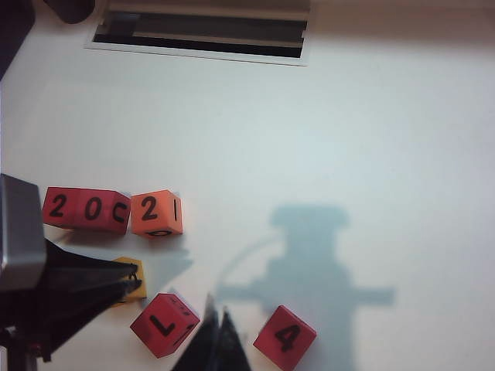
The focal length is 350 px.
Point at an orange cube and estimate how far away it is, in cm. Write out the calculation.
Location: (156, 214)
Edges: (131, 212), (181, 212)
Apparent size = 181 − 131 = 50 px
Physical size ≈ 6.6 cm
Distance = focal length × physical size ÷ apparent size = 350 × 6.6 ÷ 50 = 46.2 cm
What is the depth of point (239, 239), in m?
0.478
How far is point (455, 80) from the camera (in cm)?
49.9
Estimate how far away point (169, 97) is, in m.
0.568
